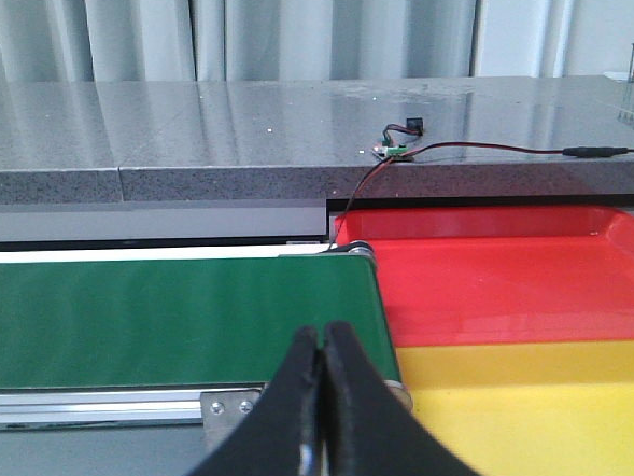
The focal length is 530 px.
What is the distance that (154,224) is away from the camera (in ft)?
1.98

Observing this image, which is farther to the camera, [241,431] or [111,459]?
[111,459]

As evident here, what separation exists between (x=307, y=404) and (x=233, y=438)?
0.043ft

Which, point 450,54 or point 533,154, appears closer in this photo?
point 533,154

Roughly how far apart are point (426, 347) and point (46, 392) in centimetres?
24.3

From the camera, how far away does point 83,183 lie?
0.57 m

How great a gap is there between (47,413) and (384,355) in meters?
0.19

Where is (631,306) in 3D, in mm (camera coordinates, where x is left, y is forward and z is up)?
(-283, 483, -61)

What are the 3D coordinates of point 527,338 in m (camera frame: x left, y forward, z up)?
(-0.153, 0.389, -0.073)

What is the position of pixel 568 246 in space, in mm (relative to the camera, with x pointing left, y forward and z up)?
(-278, 590, -9)

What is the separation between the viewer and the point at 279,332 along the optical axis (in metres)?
0.34

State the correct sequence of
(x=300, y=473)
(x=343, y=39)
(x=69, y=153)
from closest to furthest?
(x=300, y=473)
(x=69, y=153)
(x=343, y=39)

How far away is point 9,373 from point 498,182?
0.48 meters

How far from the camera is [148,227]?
0.61 metres

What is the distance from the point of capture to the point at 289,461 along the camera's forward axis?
0.07 metres

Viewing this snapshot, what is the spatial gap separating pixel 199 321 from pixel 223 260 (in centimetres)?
8.2

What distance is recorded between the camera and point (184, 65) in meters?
1.11

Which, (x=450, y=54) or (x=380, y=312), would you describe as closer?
(x=380, y=312)

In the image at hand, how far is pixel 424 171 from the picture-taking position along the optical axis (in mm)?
565

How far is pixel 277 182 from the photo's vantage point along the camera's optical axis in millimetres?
570

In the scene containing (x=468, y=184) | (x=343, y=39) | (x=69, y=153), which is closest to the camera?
(x=468, y=184)

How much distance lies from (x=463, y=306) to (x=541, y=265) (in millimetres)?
126

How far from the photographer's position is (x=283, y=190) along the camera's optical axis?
22.61 inches
